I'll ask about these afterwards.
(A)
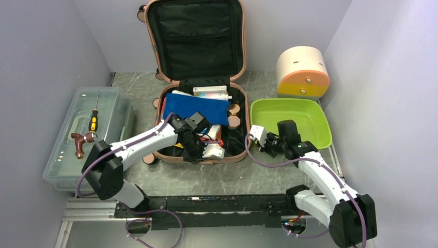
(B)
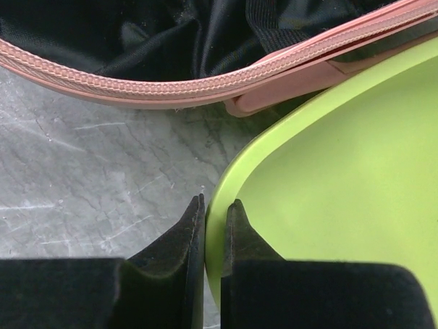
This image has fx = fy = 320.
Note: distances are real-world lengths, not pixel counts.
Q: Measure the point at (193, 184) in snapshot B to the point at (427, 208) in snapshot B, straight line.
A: It's about 6.5 in.
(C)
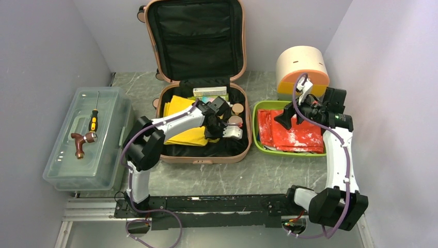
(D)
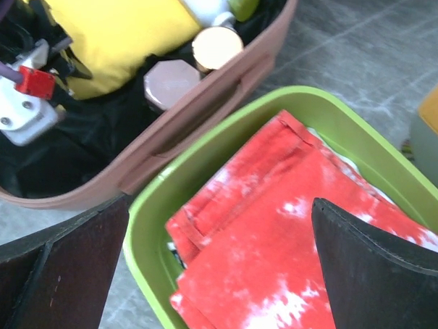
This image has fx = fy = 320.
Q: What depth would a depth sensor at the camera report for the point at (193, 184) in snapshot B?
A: Its depth is about 8.7 in.
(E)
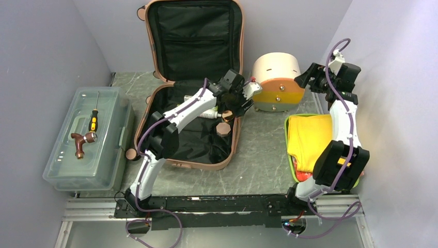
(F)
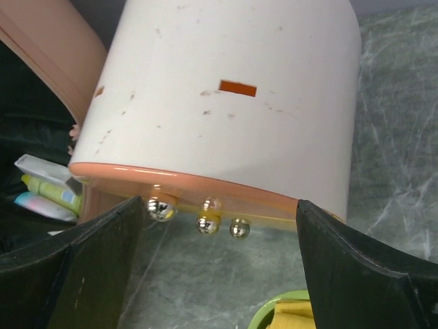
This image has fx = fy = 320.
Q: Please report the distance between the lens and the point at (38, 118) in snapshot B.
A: It's about 7.8 in away.
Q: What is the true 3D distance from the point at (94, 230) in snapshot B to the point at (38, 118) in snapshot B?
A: I get 3.1 in.
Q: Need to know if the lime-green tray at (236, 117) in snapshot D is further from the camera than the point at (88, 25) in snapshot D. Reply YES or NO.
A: NO
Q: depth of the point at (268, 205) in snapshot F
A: 7.3 in from the camera.
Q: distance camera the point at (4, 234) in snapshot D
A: Looks like 15.6 in.
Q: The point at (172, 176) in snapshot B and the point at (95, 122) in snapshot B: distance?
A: About 2.4 in.
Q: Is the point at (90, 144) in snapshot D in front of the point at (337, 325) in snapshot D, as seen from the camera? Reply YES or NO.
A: NO
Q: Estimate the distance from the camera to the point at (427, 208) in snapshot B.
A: That's 8.4 in.
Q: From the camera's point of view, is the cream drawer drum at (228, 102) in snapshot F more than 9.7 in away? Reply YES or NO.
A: NO
